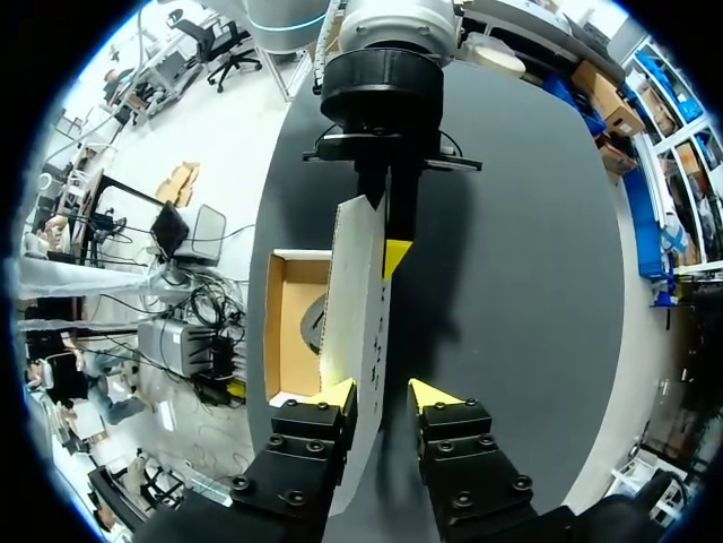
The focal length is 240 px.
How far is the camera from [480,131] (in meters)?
0.32

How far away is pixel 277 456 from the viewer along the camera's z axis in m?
0.06

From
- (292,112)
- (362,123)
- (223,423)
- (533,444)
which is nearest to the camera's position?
(362,123)

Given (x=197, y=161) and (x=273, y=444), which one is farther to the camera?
(x=197, y=161)

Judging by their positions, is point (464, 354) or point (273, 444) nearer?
point (273, 444)

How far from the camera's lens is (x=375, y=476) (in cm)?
29.0

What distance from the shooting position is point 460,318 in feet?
0.99

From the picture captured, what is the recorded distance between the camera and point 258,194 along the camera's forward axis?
1084mm

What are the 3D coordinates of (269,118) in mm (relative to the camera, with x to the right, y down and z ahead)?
(-720, -1131, 1144)

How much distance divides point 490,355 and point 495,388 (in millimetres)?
53

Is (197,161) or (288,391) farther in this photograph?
(197,161)

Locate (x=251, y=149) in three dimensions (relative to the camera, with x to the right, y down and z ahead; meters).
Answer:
(-0.781, -0.858, 1.122)

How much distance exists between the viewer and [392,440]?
29.4 cm

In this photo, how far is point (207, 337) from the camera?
0.93 m

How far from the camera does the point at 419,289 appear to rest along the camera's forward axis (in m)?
0.31

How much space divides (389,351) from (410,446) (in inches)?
6.06

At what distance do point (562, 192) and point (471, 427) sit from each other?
44.8 centimetres

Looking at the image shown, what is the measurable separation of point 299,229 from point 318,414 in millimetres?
282

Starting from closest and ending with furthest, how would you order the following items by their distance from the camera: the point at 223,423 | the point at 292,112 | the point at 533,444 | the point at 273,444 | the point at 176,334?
the point at 273,444 → the point at 533,444 → the point at 292,112 → the point at 176,334 → the point at 223,423

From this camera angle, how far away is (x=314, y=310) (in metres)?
0.30

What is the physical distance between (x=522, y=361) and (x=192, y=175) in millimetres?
1942

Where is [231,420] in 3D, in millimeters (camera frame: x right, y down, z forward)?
(-867, 767, 1046)

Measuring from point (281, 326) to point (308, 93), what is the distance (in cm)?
43.0
